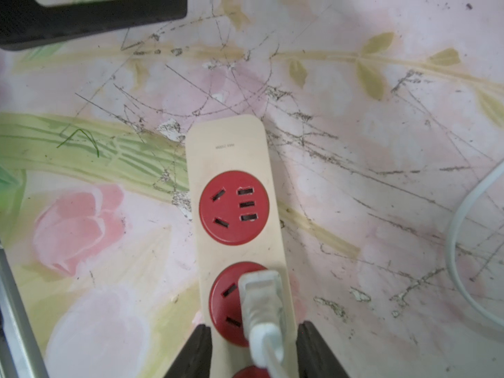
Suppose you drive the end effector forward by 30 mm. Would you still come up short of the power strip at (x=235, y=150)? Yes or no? Yes.
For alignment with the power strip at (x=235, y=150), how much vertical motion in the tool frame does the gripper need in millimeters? up by 55
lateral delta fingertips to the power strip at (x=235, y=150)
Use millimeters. left by 10
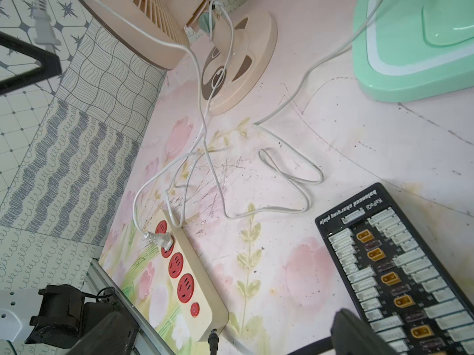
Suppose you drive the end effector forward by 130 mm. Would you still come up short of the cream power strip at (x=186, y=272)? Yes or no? Yes.
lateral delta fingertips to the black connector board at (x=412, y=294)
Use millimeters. right by 137
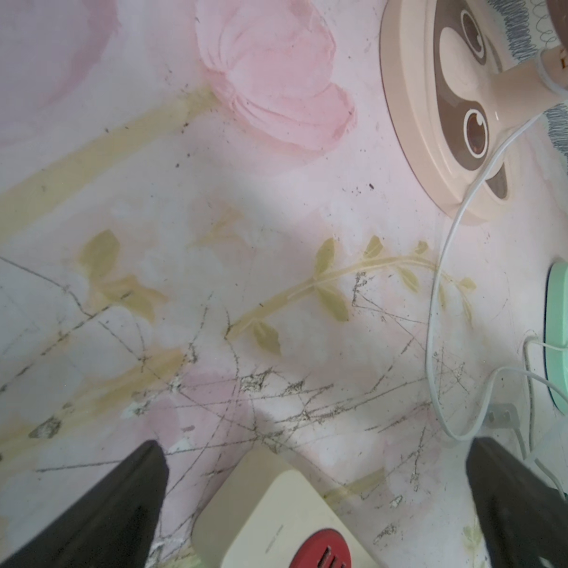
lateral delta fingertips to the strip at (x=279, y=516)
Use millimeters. left by 16
